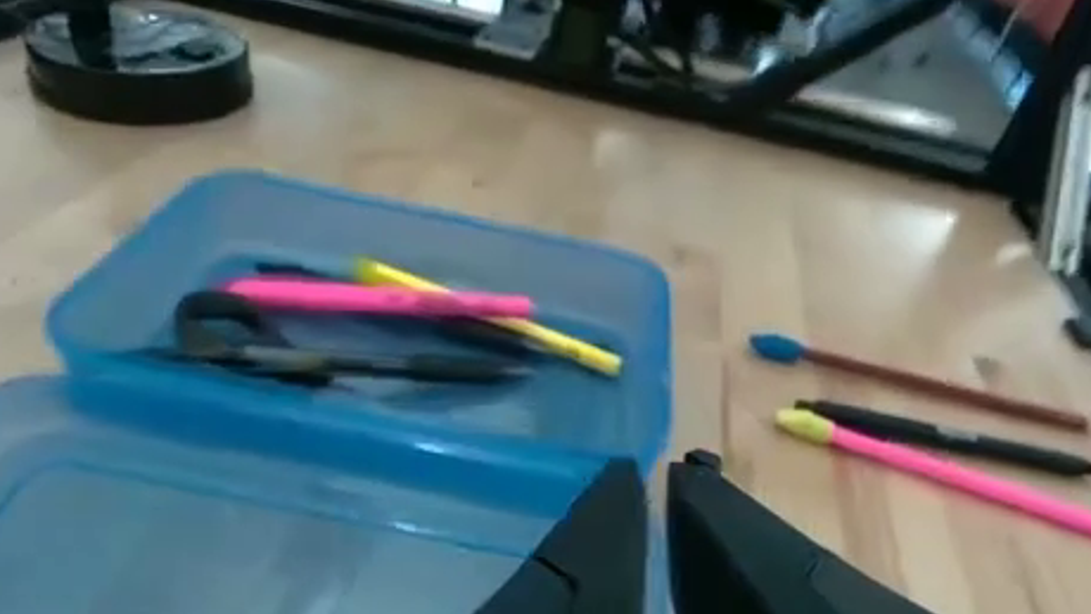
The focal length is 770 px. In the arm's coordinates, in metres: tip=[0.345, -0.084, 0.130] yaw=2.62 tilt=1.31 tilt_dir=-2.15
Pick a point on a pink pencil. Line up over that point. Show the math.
Pink pencil: pixel (800, 423)
Spot straight below the gripper: below the image
Error right in the image ≈ 0.116 m
Error up in the image ≈ 0.174 m
Image right, in the arm's axes = (cos(yaw), sin(yaw)) = (cos(2.62), sin(2.62)) = (-0.867, 0.498)
Image up, in the arm's axes = (-sin(yaw), cos(yaw)) = (-0.498, -0.867)
Move = error right * image right + error up * image up = 0.116 * (-0.867, 0.498) + 0.174 * (-0.498, -0.867) = (-0.187, -0.093) m
Goal = tip + move = (0.345, -0.084) + (-0.187, -0.093) = (0.158, -0.177) m
Distance to move = sqrt((-0.187)^2 + (-0.093)^2) = 0.209 m
Already lined up (within 0.02 m)? 0.209 >= 0.02, so no
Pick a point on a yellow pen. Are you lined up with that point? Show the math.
Yellow pen: pixel (373, 271)
Spot straight below the gripper: below the image
Error right in the image ≈ -0.078 m
Error up in the image ≈ 0.225 m
Image right, in the arm's axes = (cos(yaw), sin(yaw)) = (cos(2.62), sin(2.62)) = (-0.867, 0.498)
Image up, in the arm's axes = (-sin(yaw), cos(yaw)) = (-0.498, -0.867)
Move = error right * image right + error up * image up = -0.078 * (-0.867, 0.498) + 0.225 * (-0.498, -0.867) = (-0.044, -0.234) m
Goal = tip + move = (0.345, -0.084) + (-0.044, -0.234) = (0.301, -0.318) m
Distance to move = sqrt((-0.044)^2 + (-0.234)^2) = 0.238 m
Lined up (within 0.02 m)? 0.238 >= 0.02, so no
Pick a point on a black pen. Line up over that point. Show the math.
Black pen: pixel (885, 425)
Spot straight below the gripper: below the image
Error right in the image ≈ 0.159 m
Error up in the image ≈ 0.181 m
Image right, in the arm's axes = (cos(yaw), sin(yaw)) = (cos(2.62), sin(2.62)) = (-0.867, 0.498)
Image up, in the arm's axes = (-sin(yaw), cos(yaw)) = (-0.498, -0.867)
Move = error right * image right + error up * image up = 0.159 * (-0.867, 0.498) + 0.181 * (-0.498, -0.867) = (-0.228, -0.078) m
Goal = tip + move = (0.345, -0.084) + (-0.228, -0.078) = (0.117, -0.162) m
Distance to move = sqrt((-0.228)^2 + (-0.078)^2) = 0.241 m
Already lined up (within 0.02 m)? 0.241 >= 0.02, so no
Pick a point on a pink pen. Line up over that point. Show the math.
Pink pen: pixel (311, 295)
Spot straight below the gripper: below the image
Error right in the image ≈ -0.098 m
Error up in the image ≈ 0.201 m
Image right, in the arm's axes = (cos(yaw), sin(yaw)) = (cos(2.62), sin(2.62)) = (-0.867, 0.498)
Image up, in the arm's axes = (-sin(yaw), cos(yaw)) = (-0.498, -0.867)
Move = error right * image right + error up * image up = -0.098 * (-0.867, 0.498) + 0.201 * (-0.498, -0.867) = (-0.015, -0.223) m
Goal = tip + move = (0.345, -0.084) + (-0.015, -0.223) = (0.330, -0.307) m
Distance to move = sqrt((-0.015)^2 + (-0.223)^2) = 0.224 m
Already lined up (within 0.02 m)? 0.224 >= 0.02, so no
